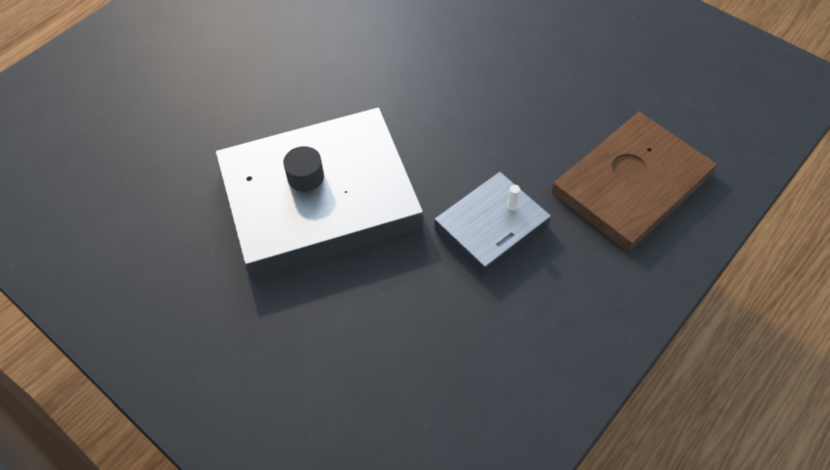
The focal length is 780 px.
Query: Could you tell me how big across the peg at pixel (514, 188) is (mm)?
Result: 11 mm.
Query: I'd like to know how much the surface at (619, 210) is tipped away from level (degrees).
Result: 0 degrees.
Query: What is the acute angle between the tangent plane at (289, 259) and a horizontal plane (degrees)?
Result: 90 degrees.
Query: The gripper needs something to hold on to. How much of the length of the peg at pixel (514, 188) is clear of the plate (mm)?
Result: 35 mm.
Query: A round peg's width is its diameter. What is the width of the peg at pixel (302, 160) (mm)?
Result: 45 mm.
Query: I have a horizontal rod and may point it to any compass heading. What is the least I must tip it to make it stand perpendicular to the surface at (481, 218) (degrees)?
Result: 90 degrees.
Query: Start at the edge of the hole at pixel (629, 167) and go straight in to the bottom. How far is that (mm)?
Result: 4 mm.
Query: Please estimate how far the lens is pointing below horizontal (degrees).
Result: 57 degrees.
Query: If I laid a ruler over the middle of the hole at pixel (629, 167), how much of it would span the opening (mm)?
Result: 42 mm.
